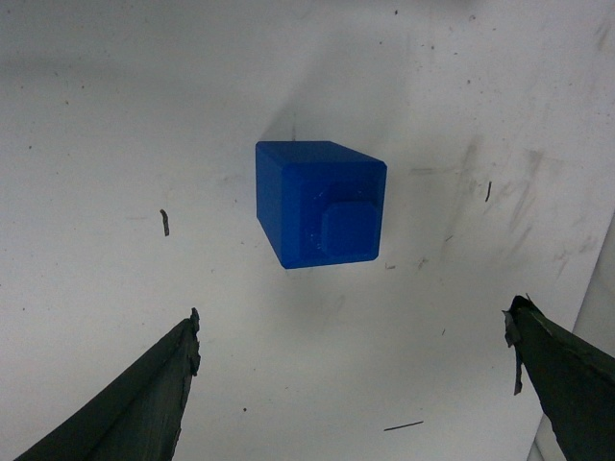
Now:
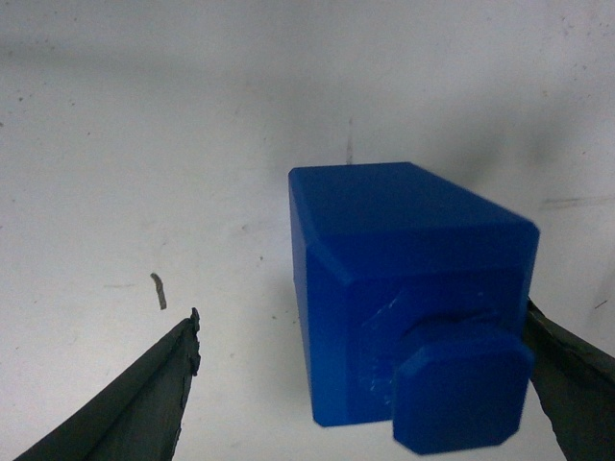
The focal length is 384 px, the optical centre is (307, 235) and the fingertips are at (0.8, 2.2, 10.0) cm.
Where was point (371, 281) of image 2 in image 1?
[310, 184]
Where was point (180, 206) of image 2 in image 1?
[182, 164]
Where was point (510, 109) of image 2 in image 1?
[389, 111]
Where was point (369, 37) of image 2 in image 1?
[306, 65]
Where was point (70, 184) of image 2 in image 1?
[109, 145]
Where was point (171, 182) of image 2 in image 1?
[178, 148]
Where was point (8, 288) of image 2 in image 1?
[56, 217]
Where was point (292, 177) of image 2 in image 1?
[259, 145]
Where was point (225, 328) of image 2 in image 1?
[209, 250]
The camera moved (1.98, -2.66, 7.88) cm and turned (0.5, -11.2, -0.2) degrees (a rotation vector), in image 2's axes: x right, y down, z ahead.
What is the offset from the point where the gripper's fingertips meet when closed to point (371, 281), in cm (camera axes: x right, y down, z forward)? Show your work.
Same point in image 1: (310, 184)
Lens distortion: small
With the camera's turn undone = (310, 184) rotated by (-0.5, 11.2, 0.2) degrees = (386, 187)
Parallax in y = 187 - 281 = -94 px
Pixels from centre = 187 - 235 = -48 px
Depth = (focal length * move down - pixels from centre * move ahead) / parallax = (384 * (-2.66) - (-48) * 7.88) / (-94) = (-1021.44 - (-378.24)) / (-94) = -643.2 / (-94) = 6.8 cm
Right of the camera = (x - centre x) * depth / focal length = (371 - 307) * 6.8 / 384 = 1.1 cm
Down from the camera = (y - centre y) * depth / focal length = (281 - 235) * 6.8 / 384 = 0.8 cm
From the fingertips = (right, down, depth) - fingertips = (1.1, 0.8, 6.8) - (0.8, 2.2, 10.0) = (0.3, -1.4, -3.2) cm
Would closing now pinch that exact spot? no
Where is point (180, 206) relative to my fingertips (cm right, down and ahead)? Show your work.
Same point in image 1: (182, 164)
Lens distortion: small
With the camera's turn undone = (182, 164) rotated by (-0.5, 11.2, 0.2) degrees = (261, 170)
Parallax in x = 261 - 180 = 81 px
Pixels from centre = 261 - 307 = -46 px
Depth = (focal length * move right - pixels from centre * move ahead) / parallax = (384 * 1.98 - (-46) * 7.88) / 81 = (760.32 - (-362.48)) / 81 = 1122.8 / 81 = 13.9 cm
Right of the camera = (x - centre x) * depth / focal length = (180 - 307) * 13.9 / 384 = -4.6 cm
Down from the camera = (y - centre y) * depth / focal length = (206 - 235) * 13.9 / 384 = -1.0 cm
From the fingertips = (right, down, depth) - fingertips = (-4.6, -1.0, 13.9) - (0.8, 2.2, 10.0) = (-5.4, -3.2, 3.9) cm
Would closing now pinch that exact spot? no
